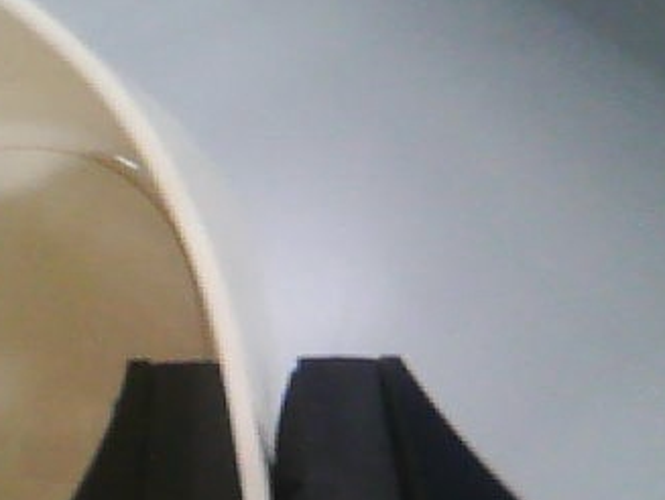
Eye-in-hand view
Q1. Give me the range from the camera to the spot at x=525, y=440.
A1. 115.3cm or so.

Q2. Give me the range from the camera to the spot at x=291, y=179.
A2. 134.4cm or so.

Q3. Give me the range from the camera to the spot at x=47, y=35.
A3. 14.8cm or so.

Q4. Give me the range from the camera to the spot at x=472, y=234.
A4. 125.2cm or so.

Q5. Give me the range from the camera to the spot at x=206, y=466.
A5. 9.6cm or so.

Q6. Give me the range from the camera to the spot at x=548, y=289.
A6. 120.4cm or so.

